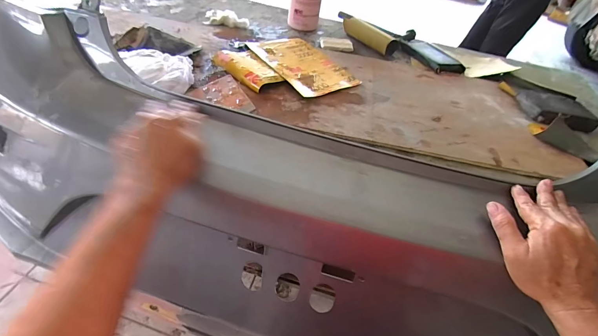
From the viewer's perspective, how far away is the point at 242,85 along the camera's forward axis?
0.54 metres

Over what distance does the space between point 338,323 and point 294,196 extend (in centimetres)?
22.8

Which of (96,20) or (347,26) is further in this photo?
(347,26)

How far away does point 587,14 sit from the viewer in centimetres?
188.7

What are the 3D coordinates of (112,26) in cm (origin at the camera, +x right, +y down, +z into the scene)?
(-39.8, -30.3, 64.6)

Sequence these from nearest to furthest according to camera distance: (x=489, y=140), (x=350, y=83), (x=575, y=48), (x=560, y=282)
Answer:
1. (x=560, y=282)
2. (x=489, y=140)
3. (x=350, y=83)
4. (x=575, y=48)

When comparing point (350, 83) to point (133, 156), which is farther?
point (350, 83)

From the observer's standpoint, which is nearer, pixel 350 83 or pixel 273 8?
pixel 350 83

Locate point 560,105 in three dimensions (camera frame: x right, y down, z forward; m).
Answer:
(0.461, -0.110, 0.533)

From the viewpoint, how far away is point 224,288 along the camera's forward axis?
2.056 feet

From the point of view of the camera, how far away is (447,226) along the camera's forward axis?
0.39 m

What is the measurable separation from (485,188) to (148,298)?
1.830 feet

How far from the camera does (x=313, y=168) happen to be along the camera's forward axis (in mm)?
420

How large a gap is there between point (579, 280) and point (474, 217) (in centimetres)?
11.3

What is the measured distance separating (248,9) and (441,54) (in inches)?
19.86

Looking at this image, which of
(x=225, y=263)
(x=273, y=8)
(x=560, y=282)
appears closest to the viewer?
(x=560, y=282)

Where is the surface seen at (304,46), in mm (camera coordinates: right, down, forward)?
(12, -271, 672)

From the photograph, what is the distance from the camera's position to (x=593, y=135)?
57.1cm

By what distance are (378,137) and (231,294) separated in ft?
1.43

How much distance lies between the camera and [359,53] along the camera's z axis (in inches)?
27.87

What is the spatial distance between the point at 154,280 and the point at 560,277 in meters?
0.61

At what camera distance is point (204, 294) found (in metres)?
0.61

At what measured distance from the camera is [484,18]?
1.76 metres
